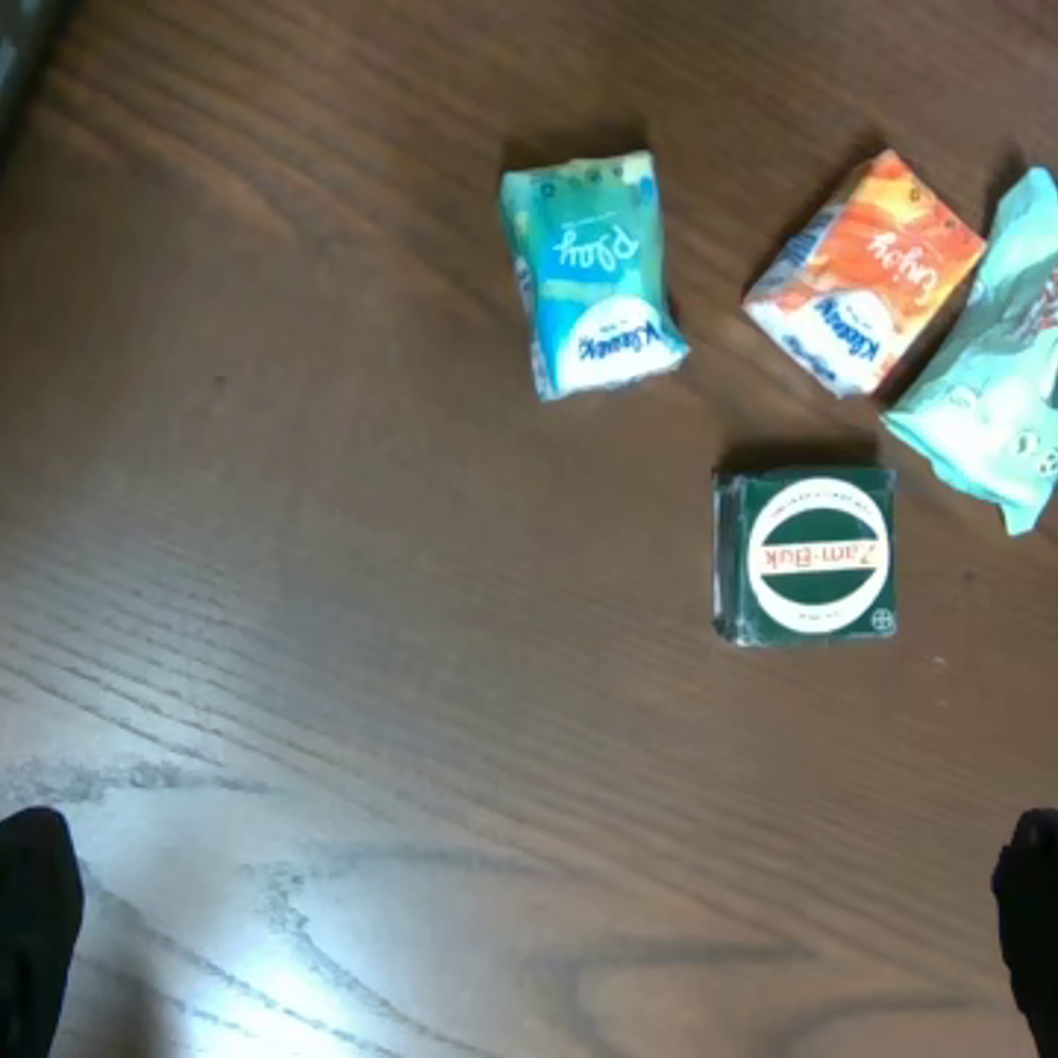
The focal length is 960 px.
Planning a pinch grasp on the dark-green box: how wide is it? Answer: around 6.6 centimeters
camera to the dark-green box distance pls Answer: around 34.0 centimeters
